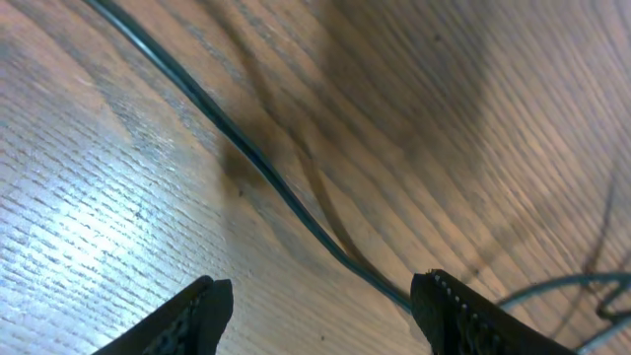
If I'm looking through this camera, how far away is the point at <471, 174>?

Around 16.3 cm

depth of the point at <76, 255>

Around 12.0 cm

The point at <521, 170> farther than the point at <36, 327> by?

Around 5.0 cm

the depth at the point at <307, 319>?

Around 15.2 cm

